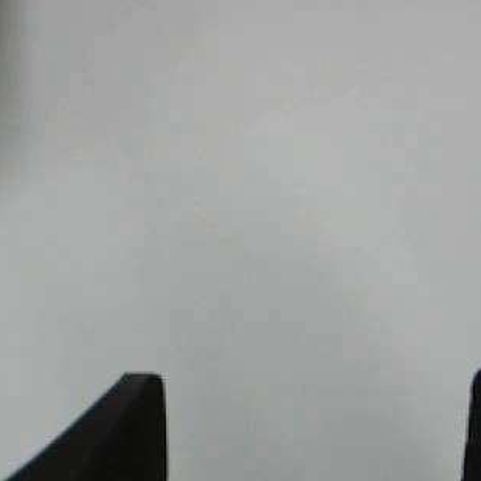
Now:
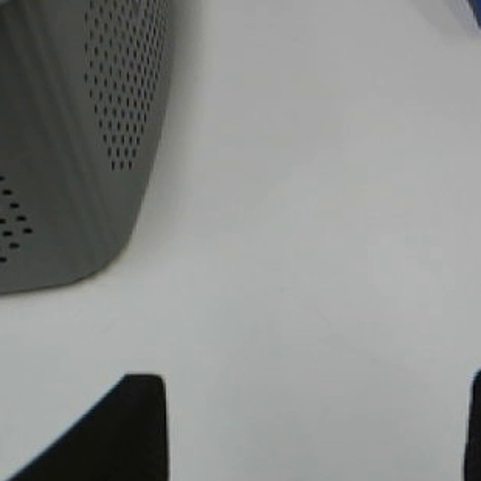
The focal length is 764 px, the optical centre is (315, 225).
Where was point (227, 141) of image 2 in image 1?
[69, 42]
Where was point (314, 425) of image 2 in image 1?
[206, 341]
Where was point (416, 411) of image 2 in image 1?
[309, 310]
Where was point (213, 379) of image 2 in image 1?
[92, 309]
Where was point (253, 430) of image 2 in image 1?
[143, 356]
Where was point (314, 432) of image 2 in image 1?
[207, 347]
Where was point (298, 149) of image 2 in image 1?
[151, 43]
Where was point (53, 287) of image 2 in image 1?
out of view
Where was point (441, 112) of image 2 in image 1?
out of view
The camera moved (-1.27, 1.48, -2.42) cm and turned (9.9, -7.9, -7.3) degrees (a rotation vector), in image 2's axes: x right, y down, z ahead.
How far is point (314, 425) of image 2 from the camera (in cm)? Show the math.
Match in image 1: (206, 341)
Lens distortion: small
Without the rotation = (206, 341) rotated by (-9.9, 7.9, 7.3) degrees = (287, 470)
Disparity in y = 470 - 425 = 45 px
Pixels from centre = 470 - 225 = 245 px
Depth = (focal length × move down - pixels from centre × move ahead) / disparity = (764 × 1.48 - 245 × (-2.42)) / 45 = (1130.72 - (-592.9)) / 45 = 1723.62 / 45 = 38.3 cm
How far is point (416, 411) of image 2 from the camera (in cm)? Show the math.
Match in image 1: (309, 310)
Lens distortion: small
Without the rotation = (309, 310) rotated by (-9.9, 7.9, 7.3) degrees = (397, 454)
Disparity in y = 454 - 411 = 43 px
Pixels from centre = 454 - 225 = 229 px
Depth = (focal length × move down - pixels from centre × move ahead) / disparity = (764 × 1.48 - 229 × (-2.42)) / 43 = (1130.72 - (-554.18)) / 43 = 1684.9 / 43 = 39.2 cm
